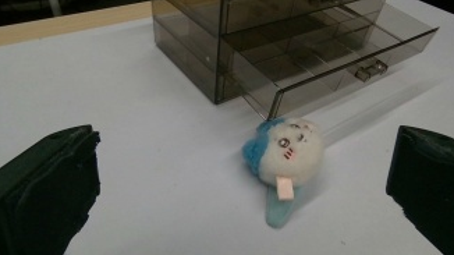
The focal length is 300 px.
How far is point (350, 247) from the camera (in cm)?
20.0
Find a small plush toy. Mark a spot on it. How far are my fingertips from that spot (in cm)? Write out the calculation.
Where the fingertips would meet: pixel (249, 139), depth ≈ 11.2 cm
Small plush toy: pixel (283, 152), depth ≈ 21.4 cm
Ahead = object depth − fingertip depth = 21.4 − 11.2 = 10.2 cm
Right of the fingertips ≈ 3.3 cm
Down from the fingertips ≈ 1.1 cm
Straight-line distance = √(ahead² + right² + down²) = √(10.2² + 3.3² + 1.1²) = 10.8 cm
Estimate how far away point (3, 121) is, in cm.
25.8
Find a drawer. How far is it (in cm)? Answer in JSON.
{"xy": [314, 53], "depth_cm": 32.0}
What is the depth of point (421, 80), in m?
0.354
